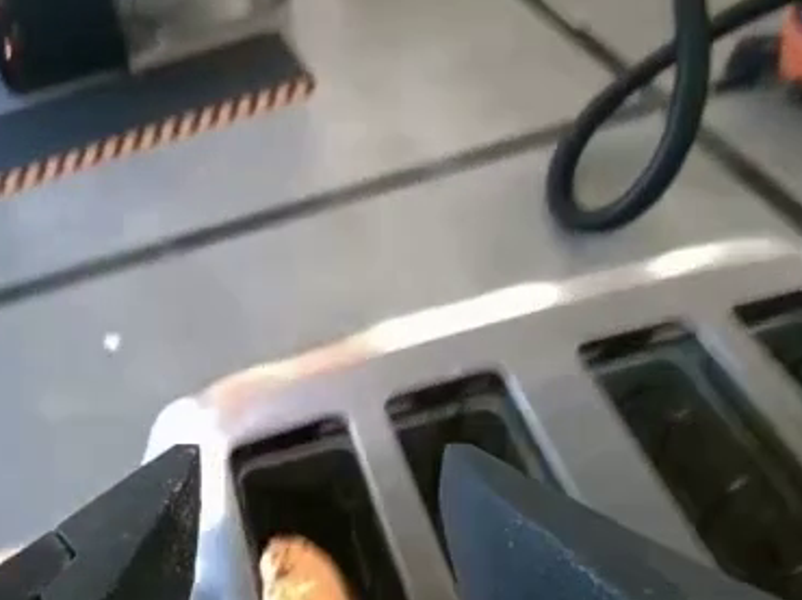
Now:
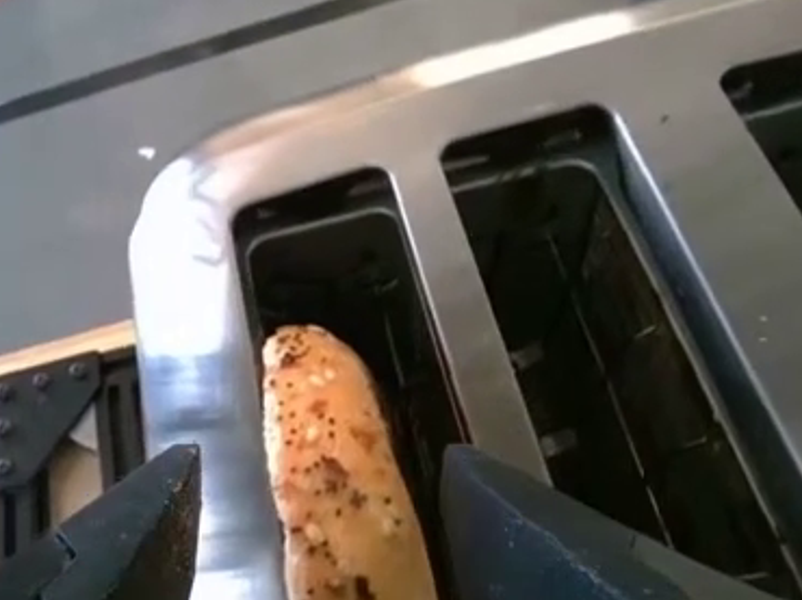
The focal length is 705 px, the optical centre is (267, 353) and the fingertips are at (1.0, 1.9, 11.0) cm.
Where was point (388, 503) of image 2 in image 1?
out of view
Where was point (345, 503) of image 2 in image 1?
out of view
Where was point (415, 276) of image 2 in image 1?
[372, 500]
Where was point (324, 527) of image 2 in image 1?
out of view
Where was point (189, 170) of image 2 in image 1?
[195, 412]
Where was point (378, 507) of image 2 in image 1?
out of view
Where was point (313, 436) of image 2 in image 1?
out of view
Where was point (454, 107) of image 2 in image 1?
[394, 369]
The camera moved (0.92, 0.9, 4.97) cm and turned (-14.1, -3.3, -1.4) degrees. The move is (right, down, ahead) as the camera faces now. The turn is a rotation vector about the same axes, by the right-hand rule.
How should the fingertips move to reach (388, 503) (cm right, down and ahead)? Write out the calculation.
In image 1: out of view, so can't triangulate
Depth ≈ 11.9 cm
Right of the camera = (x − centre x) × depth ÷ focal length = (388 − 267) × 11.9 ÷ 705 = 2.0 cm
Down from the camera = (y − centre y) × depth ÷ focal length = (503 − 353) × 11.9 ÷ 705 = 2.5 cm
From the fingertips = (right, down, depth) − fingertips = (2.0, 2.5, 11.9) − (1.0, 1.9, 11.0) = (1.0, 0.6, 0.9) cm
Would the fingertips close on that exact spot? maybe
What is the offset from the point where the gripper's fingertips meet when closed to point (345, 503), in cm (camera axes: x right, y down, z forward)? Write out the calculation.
In image 1: out of view, so can't triangulate
Depth ≈ 11.6 cm
Right of the camera = (x − centre x) × depth ÷ focal length = (345 − 267) × 11.6 ÷ 705 = 1.3 cm
Down from the camera = (y − centre y) × depth ÷ focal length = (503 − 353) × 11.6 ÷ 705 = 2.5 cm
From the fingertips = (right, down, depth) − fingertips = (1.3, 2.5, 11.6) − (1.0, 1.9, 11.0) = (0.3, 0.6, 0.6) cm
Would the fingertips close on that exact spot? yes
